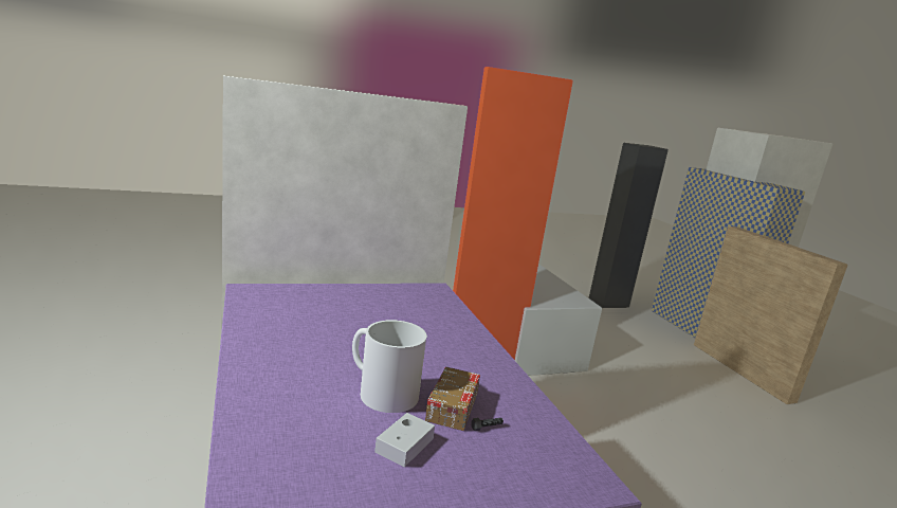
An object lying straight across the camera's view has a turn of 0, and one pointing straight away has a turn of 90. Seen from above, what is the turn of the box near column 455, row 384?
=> roughly 76°
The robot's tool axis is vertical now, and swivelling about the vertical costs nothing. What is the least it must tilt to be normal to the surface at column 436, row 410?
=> roughly 90°
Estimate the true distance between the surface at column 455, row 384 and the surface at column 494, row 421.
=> roughly 8.0cm
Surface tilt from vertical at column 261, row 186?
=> roughly 0°
